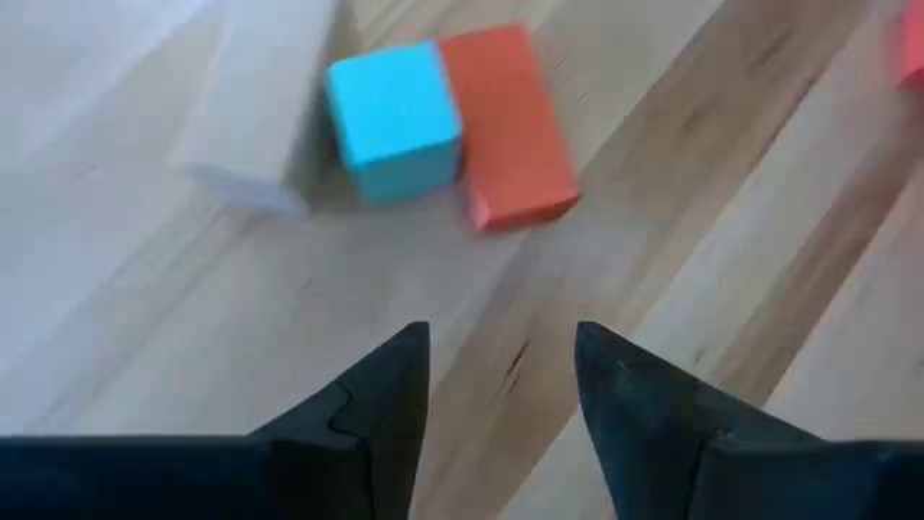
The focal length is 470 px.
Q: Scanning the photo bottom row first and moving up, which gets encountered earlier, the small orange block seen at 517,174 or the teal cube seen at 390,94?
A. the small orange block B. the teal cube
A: A. the small orange block
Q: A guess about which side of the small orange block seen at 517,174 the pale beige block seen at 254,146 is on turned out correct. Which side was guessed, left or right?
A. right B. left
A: B. left
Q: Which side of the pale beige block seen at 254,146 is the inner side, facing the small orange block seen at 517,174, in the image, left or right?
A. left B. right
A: B. right
